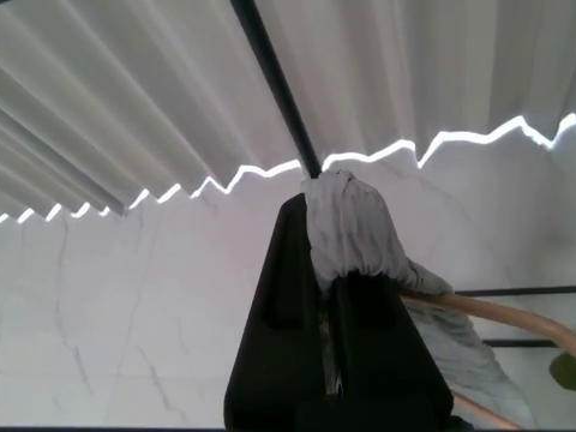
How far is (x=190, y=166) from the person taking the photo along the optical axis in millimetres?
1615

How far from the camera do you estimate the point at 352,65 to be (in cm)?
120.3

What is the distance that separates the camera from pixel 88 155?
155.8 cm

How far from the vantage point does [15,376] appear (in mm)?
1548

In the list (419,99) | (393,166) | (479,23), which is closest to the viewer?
(479,23)

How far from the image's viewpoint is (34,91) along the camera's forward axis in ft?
4.170

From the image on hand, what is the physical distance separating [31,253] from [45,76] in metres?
1.079

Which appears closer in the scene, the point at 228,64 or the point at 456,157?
the point at 228,64

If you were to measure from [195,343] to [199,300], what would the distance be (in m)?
0.164

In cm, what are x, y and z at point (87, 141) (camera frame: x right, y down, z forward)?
(-77.1, -28.8, 147.6)

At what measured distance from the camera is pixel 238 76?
1236 mm

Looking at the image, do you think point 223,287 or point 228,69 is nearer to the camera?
point 228,69

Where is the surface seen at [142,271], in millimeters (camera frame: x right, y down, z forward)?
(-616, 236, 1635)

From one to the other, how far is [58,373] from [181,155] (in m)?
0.982

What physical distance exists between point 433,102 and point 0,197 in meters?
2.018

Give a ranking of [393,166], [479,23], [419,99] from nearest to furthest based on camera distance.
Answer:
[479,23] < [419,99] < [393,166]

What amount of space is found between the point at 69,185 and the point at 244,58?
107.6 centimetres

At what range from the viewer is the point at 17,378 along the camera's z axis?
60.48 inches

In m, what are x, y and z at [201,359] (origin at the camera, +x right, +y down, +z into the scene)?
(-0.301, 0.498, 1.343)

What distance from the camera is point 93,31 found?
3.608 ft

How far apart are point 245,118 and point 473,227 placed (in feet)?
2.829

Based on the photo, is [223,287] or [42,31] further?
[223,287]

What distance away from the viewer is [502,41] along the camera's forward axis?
1076mm
